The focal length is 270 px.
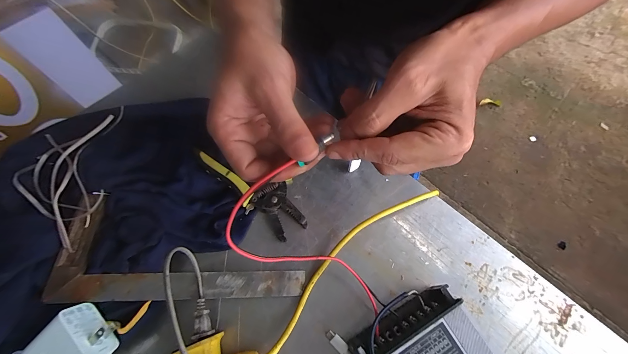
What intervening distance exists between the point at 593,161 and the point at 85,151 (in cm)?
188.5

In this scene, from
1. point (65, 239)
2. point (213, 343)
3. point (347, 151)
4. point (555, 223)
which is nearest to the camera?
point (347, 151)

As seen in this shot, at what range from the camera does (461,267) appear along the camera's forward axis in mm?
308

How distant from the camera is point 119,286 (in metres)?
0.27

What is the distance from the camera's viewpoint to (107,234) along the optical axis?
28.2 cm

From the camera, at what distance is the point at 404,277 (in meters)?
0.30

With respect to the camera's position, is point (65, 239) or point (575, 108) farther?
point (575, 108)

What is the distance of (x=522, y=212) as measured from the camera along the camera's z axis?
3.838ft

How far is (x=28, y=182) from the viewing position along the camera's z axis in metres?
0.29

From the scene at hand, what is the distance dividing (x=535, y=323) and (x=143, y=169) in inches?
18.53

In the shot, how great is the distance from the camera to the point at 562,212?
3.907 feet

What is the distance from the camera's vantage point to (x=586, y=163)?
1.27 metres

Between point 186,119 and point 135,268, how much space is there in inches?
7.36

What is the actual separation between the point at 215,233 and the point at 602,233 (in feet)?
5.24

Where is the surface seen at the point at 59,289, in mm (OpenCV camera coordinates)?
(-245, 108, 256)

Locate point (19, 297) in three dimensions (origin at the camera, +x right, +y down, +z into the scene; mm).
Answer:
(-274, 112, 247)

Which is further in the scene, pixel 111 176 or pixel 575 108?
pixel 575 108

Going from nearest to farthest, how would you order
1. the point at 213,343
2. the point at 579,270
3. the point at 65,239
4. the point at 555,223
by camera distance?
the point at 213,343 → the point at 65,239 → the point at 579,270 → the point at 555,223

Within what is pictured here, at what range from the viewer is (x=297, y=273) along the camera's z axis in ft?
0.98

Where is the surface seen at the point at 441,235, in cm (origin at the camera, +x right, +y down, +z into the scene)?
(15.5, 7.1, 32.2)

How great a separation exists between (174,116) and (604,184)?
1.79 metres

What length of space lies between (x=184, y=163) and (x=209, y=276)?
0.14 meters
